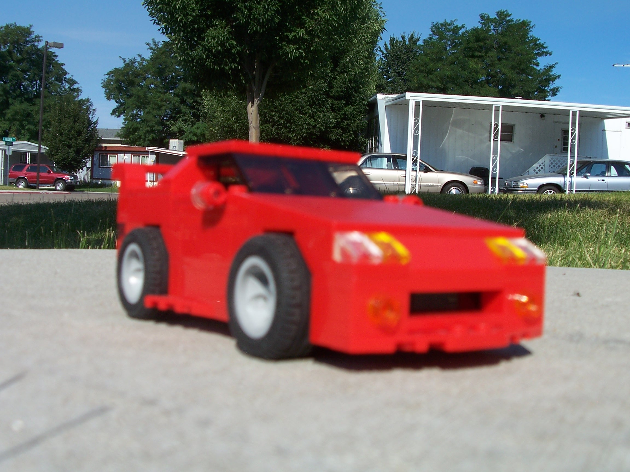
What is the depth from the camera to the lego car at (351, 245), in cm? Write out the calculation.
Edge pixels: (115, 248), (542, 251)
Real span across the view ≈ 13.8 cm
Span in pixels = √((542 - 115)² + (251 - 248)²) = 427 px
Focal length ≈ 760 px
Depth = focal length · real span / span in pixels = 760 · 13.8 / 427 = 24.6 cm
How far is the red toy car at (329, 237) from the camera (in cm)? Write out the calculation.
Edge pixels: (118, 259), (546, 259)
Real span across the view ≈ 13.9 cm
Span in pixels = 546 - 118 = 428 px
Depth = focal length · real span / span in pixels = 760 · 13.9 / 428 = 24.7 cm
